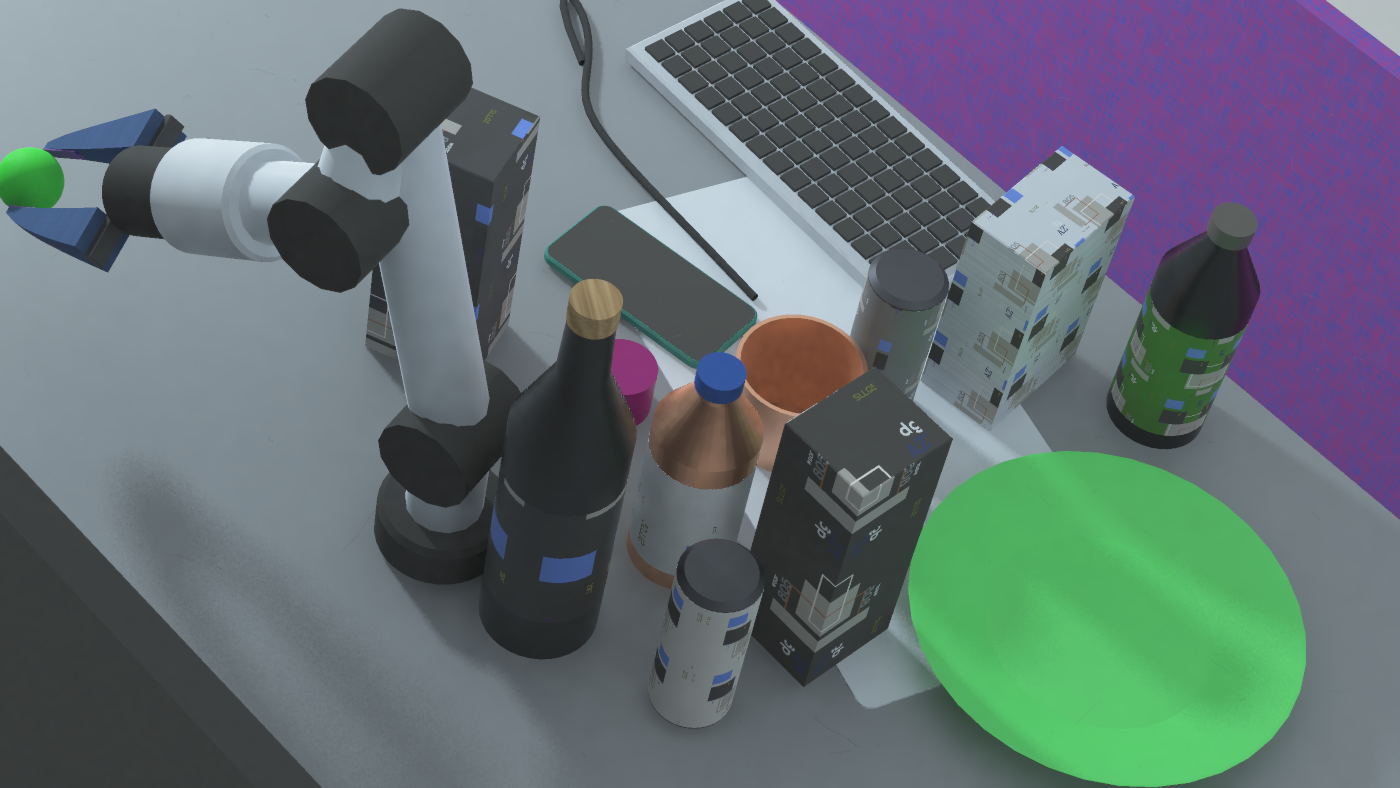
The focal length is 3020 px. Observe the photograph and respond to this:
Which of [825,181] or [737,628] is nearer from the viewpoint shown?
[737,628]

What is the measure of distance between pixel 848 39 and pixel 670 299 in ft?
2.048

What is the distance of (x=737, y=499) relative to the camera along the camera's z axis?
187.2 centimetres

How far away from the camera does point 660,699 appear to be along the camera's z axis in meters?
1.854

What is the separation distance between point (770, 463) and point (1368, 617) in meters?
0.409

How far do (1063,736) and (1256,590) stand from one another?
0.183 metres

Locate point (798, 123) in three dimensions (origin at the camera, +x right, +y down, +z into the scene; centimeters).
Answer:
(7.1, -19.6, 218.5)

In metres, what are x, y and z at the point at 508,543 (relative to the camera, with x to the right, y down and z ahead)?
(-0.115, 0.090, 1.808)

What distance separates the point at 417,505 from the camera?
1.878 meters

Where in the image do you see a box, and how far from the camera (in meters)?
(1025, 287), 1.945 meters

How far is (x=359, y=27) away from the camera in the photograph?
220.7cm

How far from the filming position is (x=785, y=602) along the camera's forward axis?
1.864 metres

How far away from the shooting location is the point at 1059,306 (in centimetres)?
199.8

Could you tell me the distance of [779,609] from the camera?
187.3cm

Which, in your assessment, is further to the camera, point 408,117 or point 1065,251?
point 1065,251

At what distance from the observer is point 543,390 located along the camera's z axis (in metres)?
1.728

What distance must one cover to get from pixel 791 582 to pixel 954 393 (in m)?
0.263

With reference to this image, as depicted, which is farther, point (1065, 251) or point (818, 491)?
point (1065, 251)
